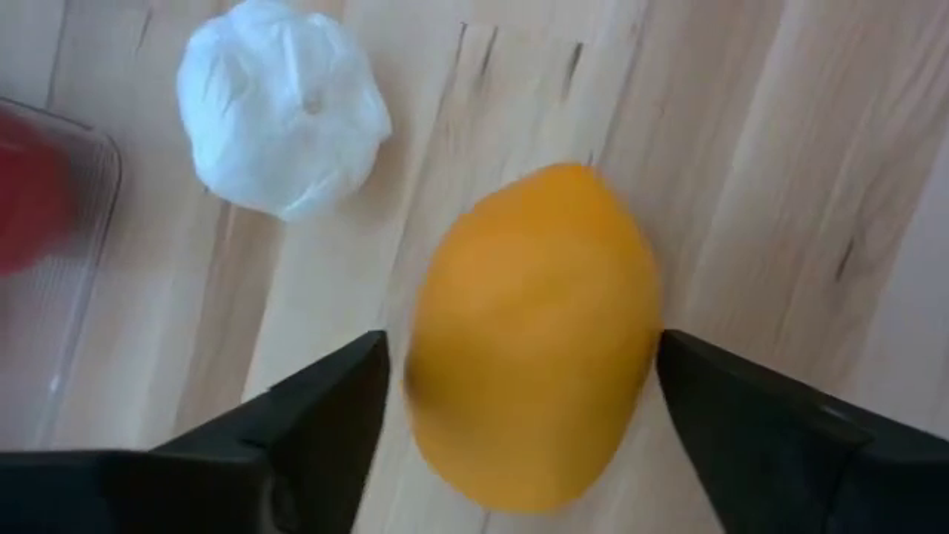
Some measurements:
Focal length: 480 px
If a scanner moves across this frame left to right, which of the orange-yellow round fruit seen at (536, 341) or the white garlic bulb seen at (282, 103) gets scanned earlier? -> The white garlic bulb.
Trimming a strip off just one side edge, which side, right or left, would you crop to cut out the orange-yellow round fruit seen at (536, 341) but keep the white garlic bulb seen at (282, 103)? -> Right.
